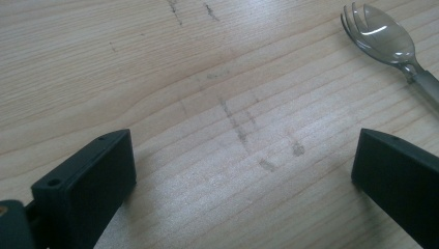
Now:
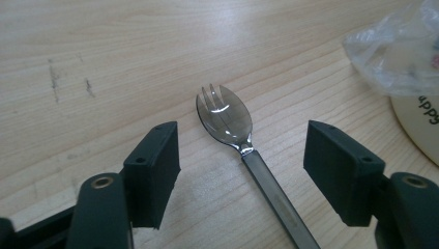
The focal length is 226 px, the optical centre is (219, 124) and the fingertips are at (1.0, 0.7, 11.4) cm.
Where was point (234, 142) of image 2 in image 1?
[396, 62]
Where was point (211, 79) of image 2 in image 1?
[342, 3]
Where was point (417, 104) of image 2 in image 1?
out of view
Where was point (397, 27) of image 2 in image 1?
out of view
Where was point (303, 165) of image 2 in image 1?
out of view
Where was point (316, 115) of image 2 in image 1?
out of view
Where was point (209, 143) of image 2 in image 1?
[360, 66]
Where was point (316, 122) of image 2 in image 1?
out of view
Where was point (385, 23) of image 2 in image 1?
out of view
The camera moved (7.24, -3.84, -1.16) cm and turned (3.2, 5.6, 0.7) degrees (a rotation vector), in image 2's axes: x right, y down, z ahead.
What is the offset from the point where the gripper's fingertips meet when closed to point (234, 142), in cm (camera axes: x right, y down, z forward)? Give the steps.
Match in image 1: (396, 62)
Lens distortion: small
Without the rotation = (396, 62) rotated by (-3.2, -5.6, -0.7) degrees = (360, 77)
Shift in x = 360 − 234 = 126 px
Pixels from centre = 360 − 219 = 141 px
Depth = (focal length × move right − pixels from centre × move ahead) / shift = (226 × 7.24 − 141 × (-1.16)) / 126 = (1636.24 − (-163.56)) / 126 = 1799.8 / 126 = 14.3 cm
Right of the camera = (x − centre x) × depth / focal length = (234 − 219) × 14.3 / 226 = 0.9 cm
Down from the camera = (y − centre y) × depth / focal length = (142 − 124) × 14.3 / 226 = 1.1 cm
From the fingertips = (right, down, depth) − fingertips = (0.9, 1.1, 14.3) − (1.0, 0.7, 11.4) = (-0.1, 0.4, 2.9) cm
If I closed now, would that point be between the fingertips? no
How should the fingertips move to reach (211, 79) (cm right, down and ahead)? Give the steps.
Match in image 1: (342, 3)
Lens distortion: small
Without the rotation = (342, 3) rotated by (-3.2, -5.6, -0.7) degrees = (311, 23)
Shift in x = 311 − 211 = 100 px
Pixels from centre = 311 − 219 = 92 px
Depth = (focal length × move right − pixels from centre × move ahead) / shift = (226 × 7.24 − 92 × (-1.16)) / 100 = (1636.24 − (-106.72)) / 100 = 1742.96 / 100 = 17.4 cm
Right of the camera = (x − centre x) × depth / focal length = (211 − 219) × 17.4 / 226 = -0.6 cm
Down from the camera = (y − centre y) × depth / focal length = (79 − 124) × 17.4 / 226 = -3.5 cm
From the fingertips = (right, down, depth) − fingertips = (-0.6, -3.5, 17.4) − (1.0, 0.7, 11.4) = (-1.6, -4.2, 6.0) cm
If I closed now, would that point be between the fingertips? no
